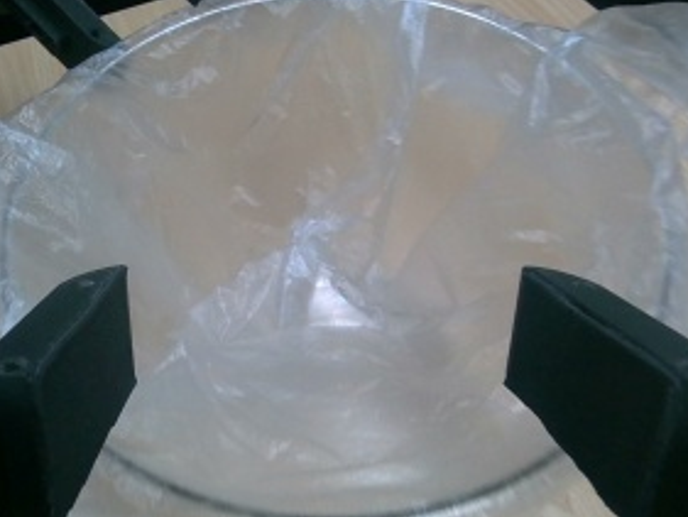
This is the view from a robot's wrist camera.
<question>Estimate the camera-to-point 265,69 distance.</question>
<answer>18.9 centimeters.</answer>
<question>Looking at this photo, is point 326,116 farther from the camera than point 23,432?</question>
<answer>Yes.</answer>
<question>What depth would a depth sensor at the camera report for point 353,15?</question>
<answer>18.4 centimeters.</answer>
